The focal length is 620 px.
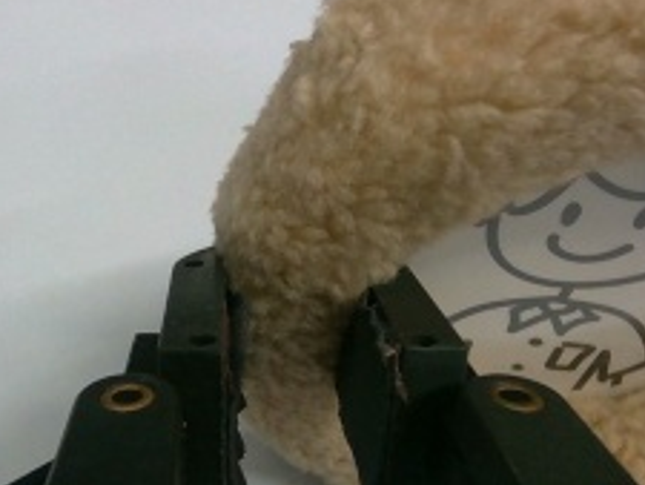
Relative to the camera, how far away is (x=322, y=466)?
132mm

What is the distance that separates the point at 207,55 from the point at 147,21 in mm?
34

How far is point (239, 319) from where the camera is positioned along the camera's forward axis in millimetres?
98

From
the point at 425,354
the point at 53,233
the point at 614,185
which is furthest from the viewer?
the point at 53,233

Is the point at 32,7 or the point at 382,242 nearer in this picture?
the point at 382,242

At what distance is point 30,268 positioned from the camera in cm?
16.8

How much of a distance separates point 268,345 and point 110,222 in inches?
4.05

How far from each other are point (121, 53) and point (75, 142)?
54 mm

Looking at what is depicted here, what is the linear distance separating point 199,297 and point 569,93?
0.179 ft

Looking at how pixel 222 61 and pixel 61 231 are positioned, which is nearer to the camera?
pixel 61 231

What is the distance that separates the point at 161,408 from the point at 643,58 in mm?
69

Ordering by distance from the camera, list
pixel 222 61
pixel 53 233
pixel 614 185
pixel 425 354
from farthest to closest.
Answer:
1. pixel 222 61
2. pixel 53 233
3. pixel 614 185
4. pixel 425 354

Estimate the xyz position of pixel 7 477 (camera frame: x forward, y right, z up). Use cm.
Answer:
(13.1, -7.2, -5.4)

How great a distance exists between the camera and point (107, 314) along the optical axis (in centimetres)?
16.4

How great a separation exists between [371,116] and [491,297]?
53 mm

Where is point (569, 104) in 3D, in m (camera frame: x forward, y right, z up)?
(0.083, 0.030, 0.017)

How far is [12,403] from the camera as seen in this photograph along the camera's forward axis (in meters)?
0.142

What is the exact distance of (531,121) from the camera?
3.29 inches

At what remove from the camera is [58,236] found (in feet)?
0.581

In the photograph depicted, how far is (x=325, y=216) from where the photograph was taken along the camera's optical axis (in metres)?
0.090

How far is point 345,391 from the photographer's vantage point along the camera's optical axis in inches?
3.84

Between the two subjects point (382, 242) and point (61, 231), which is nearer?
point (382, 242)

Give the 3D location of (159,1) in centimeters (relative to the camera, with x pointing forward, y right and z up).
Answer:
(26.7, -7.1, 10.4)
